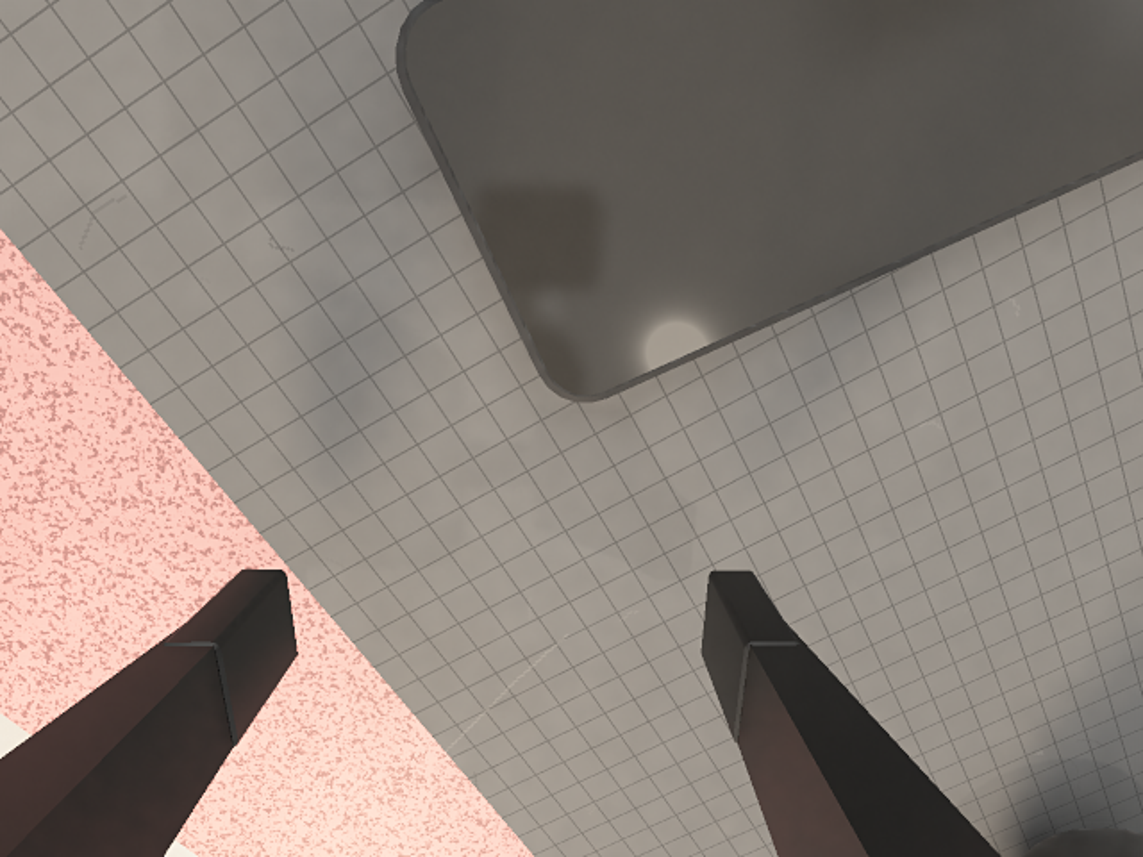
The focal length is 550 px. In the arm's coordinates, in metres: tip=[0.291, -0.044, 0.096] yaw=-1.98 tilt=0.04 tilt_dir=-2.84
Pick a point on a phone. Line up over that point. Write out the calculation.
Phone: pixel (749, 152)
Where the gripper would land: (507, 557)
Error right in the picture: about 0.043 m
Error up in the picture: about 0.083 m
Picture right, in the arm's axes = (cos(yaw), sin(yaw)) = (cos(-1.98), sin(-1.98)) = (-0.398, -0.917)
Picture up, in the arm's axes = (-sin(yaw), cos(yaw)) = (0.917, -0.398)
Move = error right * picture right + error up * picture up = 0.043 * (-0.398, -0.917) + 0.083 * (0.917, -0.398) = (0.059, -0.072) m
New position = tip + move = (0.291, -0.044) + (0.059, -0.072) = (0.350, -0.116) m
Length of the move = sqrt(0.059^2 + (-0.072)^2) = 0.093 m
Lined up before the move (within 0.02 m)? 0.093 >= 0.02, so no
